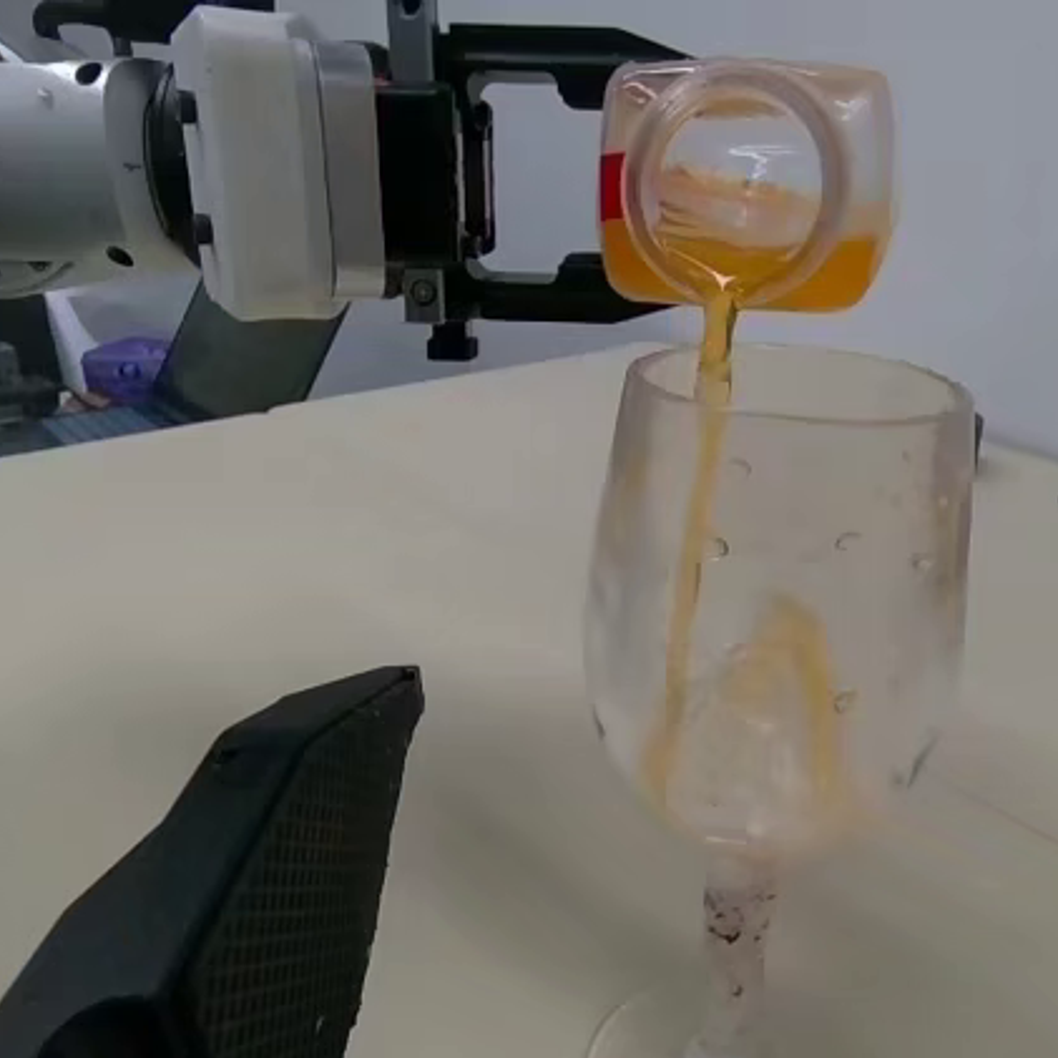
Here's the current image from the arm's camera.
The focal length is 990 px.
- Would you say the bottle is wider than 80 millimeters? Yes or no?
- No
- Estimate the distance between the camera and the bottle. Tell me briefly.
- Close to 167 millimeters.
